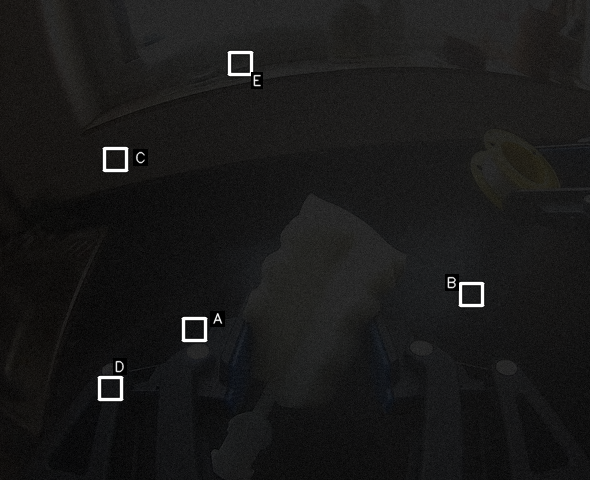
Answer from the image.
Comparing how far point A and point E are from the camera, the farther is point E.
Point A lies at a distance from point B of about 33.0 cm.
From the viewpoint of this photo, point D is 5.7 cm away.
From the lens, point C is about 45.5 cm away.
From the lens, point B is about 29.3 cm away.
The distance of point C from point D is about 52.4 cm.
